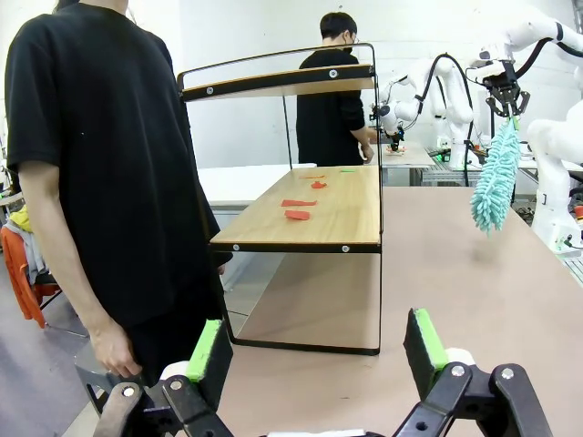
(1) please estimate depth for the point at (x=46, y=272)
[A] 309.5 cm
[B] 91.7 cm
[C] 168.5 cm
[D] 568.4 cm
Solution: C
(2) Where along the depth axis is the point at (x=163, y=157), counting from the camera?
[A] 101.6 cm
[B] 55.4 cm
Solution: B
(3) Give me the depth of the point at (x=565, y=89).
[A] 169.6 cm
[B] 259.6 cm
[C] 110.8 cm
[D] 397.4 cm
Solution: B
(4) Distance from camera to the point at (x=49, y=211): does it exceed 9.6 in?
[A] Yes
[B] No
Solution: A
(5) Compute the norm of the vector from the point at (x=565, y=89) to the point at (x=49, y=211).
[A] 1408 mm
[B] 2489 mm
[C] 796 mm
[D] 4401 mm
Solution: D
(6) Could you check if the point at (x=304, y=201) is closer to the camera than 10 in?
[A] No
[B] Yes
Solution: A
